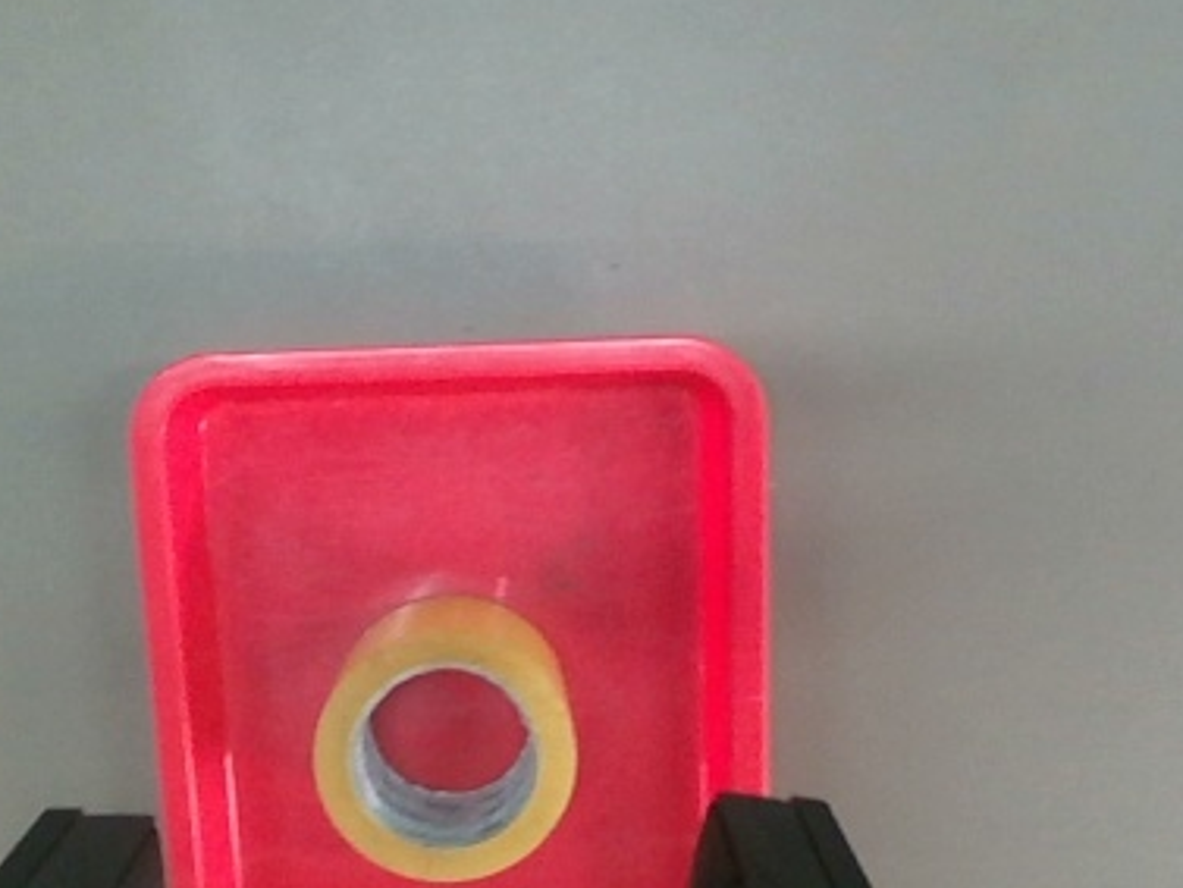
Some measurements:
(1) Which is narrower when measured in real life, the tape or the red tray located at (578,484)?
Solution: the tape
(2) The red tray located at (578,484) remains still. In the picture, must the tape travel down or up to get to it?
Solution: up
